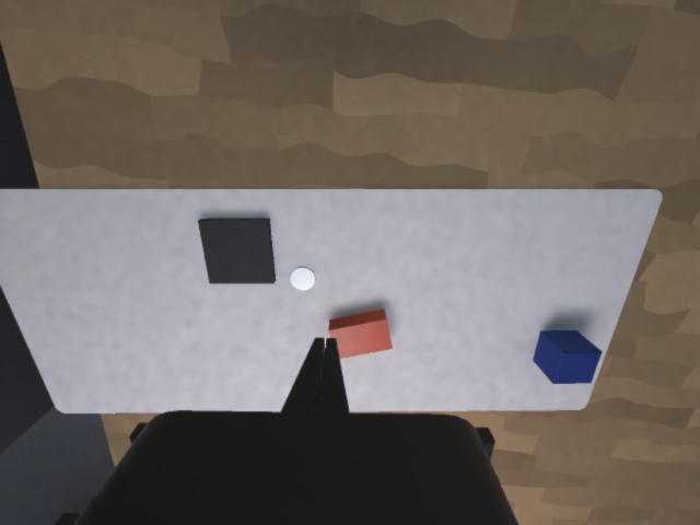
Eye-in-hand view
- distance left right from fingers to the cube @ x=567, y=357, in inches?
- Should be 8.4 inches right.
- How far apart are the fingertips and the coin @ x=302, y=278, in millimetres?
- 154 millimetres away.
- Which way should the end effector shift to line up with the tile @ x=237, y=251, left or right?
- Easy: left.
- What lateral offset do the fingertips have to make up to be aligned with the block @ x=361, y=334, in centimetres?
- That's 2.3 centimetres right.
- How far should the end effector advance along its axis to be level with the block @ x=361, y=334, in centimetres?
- Around 13.2 centimetres forward.
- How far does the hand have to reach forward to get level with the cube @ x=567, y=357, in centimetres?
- That'd be 11.6 centimetres.
